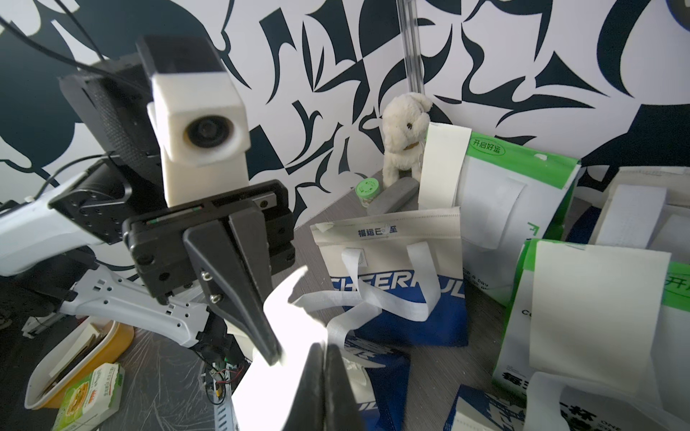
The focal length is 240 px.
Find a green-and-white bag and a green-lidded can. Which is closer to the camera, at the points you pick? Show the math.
Green-and-white bag: at (509, 189), depth ~ 30.4 cm
Green-lidded can: at (367, 189), depth ~ 66.6 cm
Comparison: 30.4 < 66.6
Answer: green-and-white bag
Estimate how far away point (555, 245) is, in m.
0.20
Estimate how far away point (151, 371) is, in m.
0.62
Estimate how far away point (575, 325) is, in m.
0.20
